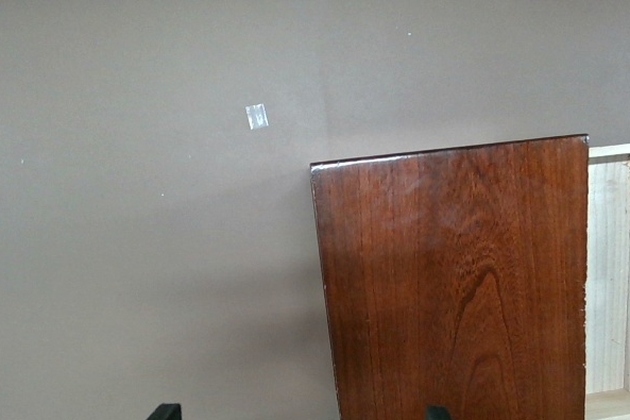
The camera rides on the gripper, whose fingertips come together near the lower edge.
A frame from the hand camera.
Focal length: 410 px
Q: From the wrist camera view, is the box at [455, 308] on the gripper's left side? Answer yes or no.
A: no
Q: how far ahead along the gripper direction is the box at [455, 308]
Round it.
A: 23 centimetres ahead.
